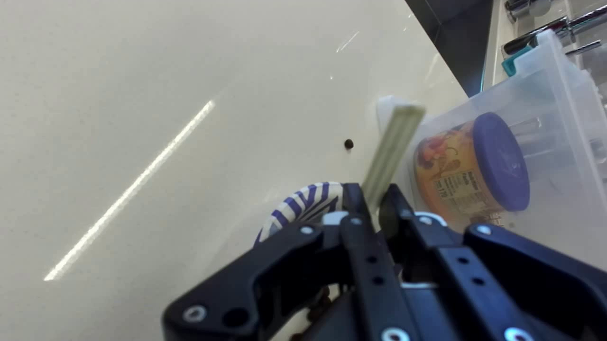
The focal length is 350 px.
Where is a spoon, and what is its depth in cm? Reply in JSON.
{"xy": [392, 153], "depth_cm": 15.2}
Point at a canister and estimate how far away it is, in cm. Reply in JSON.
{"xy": [457, 171], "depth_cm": 28.4}
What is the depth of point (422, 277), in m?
0.113
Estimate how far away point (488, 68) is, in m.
0.654
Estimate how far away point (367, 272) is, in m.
0.092
